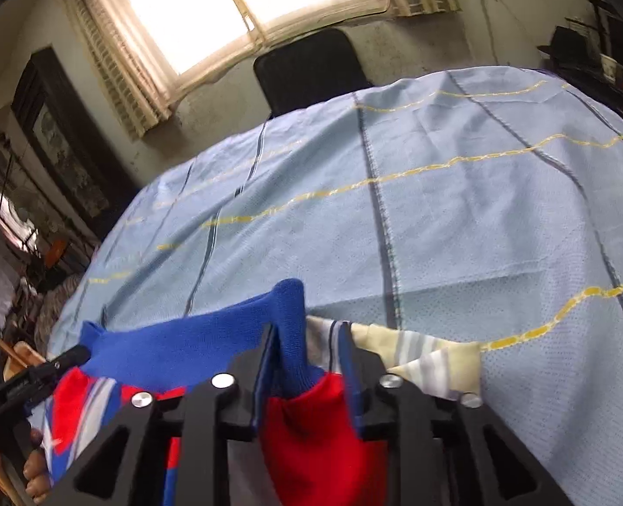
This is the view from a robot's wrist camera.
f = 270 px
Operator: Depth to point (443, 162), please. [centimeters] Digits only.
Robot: 20.2
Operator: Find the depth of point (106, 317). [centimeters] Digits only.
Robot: 25.1
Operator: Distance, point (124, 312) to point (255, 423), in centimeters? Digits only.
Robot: 27.4
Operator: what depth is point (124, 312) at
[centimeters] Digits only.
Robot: 24.9
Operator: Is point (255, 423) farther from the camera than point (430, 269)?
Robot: No
